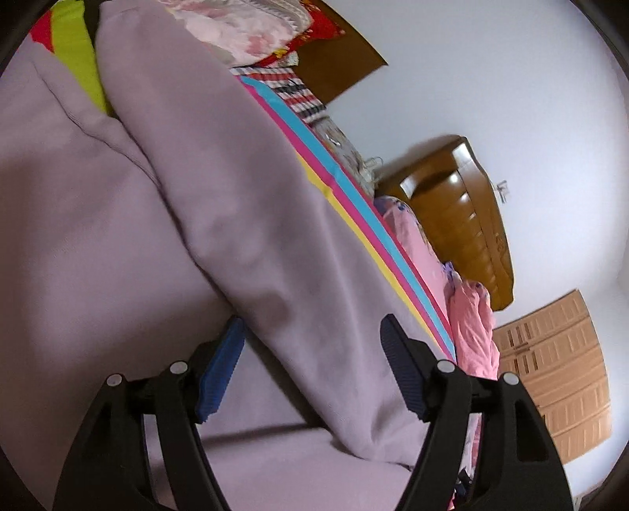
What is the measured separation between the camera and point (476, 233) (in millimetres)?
1437

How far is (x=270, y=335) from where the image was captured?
5.08 inches

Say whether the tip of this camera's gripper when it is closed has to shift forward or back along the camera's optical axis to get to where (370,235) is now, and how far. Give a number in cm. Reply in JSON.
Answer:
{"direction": "forward", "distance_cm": 25.6}

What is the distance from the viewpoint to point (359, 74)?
1.063 metres

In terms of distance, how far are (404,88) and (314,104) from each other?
1.802ft

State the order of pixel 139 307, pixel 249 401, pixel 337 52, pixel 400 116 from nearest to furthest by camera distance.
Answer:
pixel 139 307 → pixel 249 401 → pixel 337 52 → pixel 400 116

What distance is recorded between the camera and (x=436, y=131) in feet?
3.949

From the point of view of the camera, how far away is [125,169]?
0.098 meters

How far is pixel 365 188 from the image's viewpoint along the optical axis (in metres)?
1.167

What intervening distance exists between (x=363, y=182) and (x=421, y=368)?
1.205 meters

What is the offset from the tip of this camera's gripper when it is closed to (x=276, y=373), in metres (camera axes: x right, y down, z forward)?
(-0.022, 0.037, 0.007)

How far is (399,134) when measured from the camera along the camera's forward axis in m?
1.279

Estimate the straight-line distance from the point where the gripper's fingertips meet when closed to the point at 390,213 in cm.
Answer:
115.9

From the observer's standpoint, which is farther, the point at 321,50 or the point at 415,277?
the point at 321,50

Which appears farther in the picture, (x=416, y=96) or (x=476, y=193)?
(x=476, y=193)

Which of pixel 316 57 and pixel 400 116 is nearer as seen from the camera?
pixel 316 57

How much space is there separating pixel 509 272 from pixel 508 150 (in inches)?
42.20

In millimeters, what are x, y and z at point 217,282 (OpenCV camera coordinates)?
(-54, 14, 129)

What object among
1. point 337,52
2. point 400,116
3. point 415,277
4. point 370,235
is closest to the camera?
point 370,235

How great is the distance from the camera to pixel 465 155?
117.5 centimetres

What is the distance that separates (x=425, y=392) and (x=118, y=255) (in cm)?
13.9

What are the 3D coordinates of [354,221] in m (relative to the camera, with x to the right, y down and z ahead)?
(0.062, -0.054, 0.359)

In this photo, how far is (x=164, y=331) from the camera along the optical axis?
0.097 meters

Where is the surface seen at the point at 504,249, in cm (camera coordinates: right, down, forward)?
(152.7, -7.0, 150.0)

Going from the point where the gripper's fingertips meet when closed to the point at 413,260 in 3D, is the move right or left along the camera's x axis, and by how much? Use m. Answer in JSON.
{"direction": "right", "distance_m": 0.417}

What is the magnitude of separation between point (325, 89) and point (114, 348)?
1.493m

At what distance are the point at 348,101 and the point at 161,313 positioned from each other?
148.7cm
